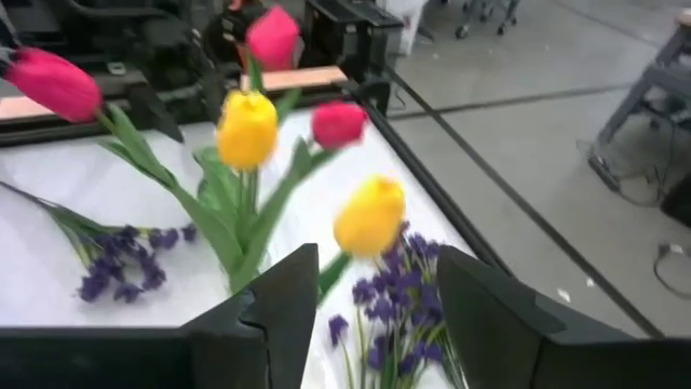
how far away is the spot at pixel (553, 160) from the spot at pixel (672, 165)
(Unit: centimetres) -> About 76.7 centimetres.
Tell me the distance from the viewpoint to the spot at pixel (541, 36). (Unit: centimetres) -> About 384.3 centimetres.
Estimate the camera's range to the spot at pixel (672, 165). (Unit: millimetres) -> About 2224 millimetres.
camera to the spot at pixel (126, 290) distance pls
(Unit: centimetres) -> About 43.0 centimetres.
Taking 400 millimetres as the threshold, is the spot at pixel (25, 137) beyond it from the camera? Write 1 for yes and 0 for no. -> 1
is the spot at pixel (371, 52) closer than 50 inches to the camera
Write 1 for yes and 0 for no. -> 0
